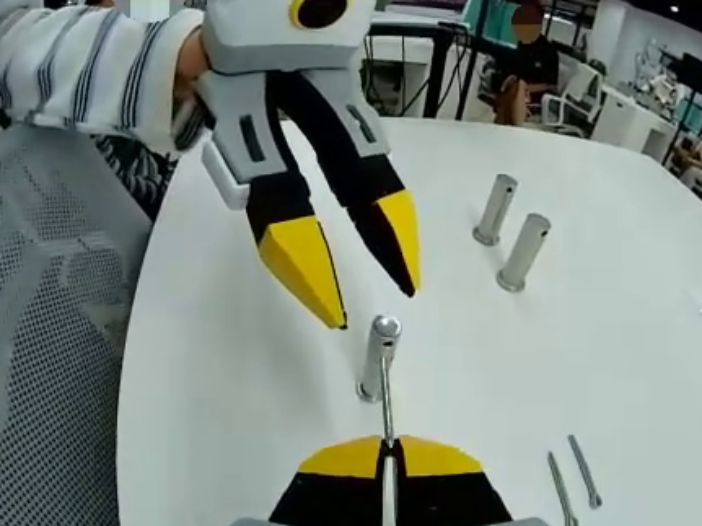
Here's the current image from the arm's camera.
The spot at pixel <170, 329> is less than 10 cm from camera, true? No
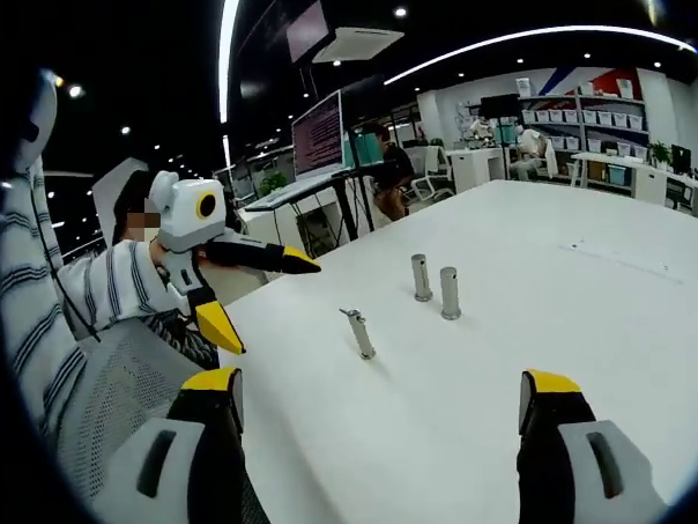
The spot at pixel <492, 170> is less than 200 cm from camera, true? No
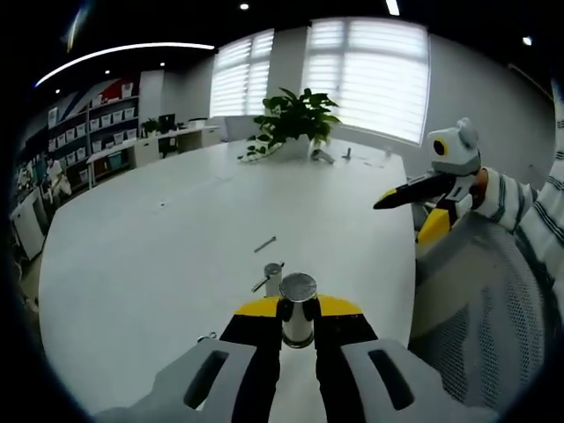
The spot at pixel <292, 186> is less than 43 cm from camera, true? No
